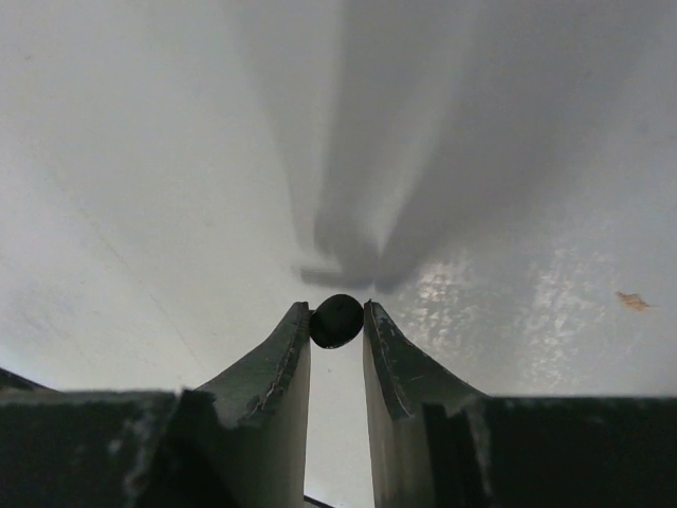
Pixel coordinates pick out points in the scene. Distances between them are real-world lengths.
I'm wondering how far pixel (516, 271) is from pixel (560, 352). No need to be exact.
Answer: ~4 cm.
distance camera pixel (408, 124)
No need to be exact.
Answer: ~10 cm.
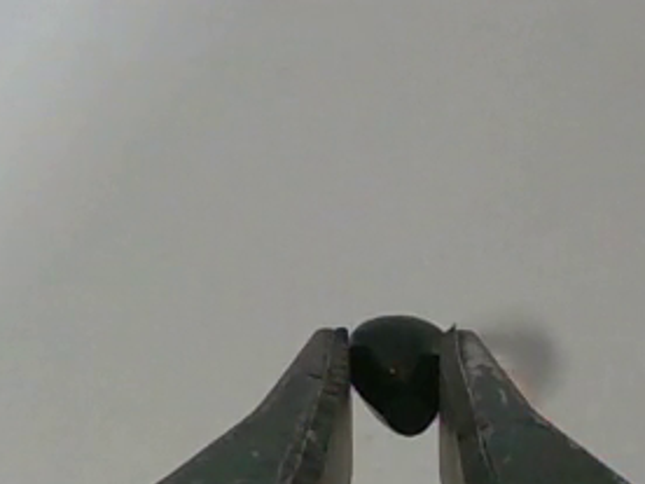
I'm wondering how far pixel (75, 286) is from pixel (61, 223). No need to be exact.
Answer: ~2 cm.
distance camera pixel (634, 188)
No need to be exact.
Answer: ~28 cm.
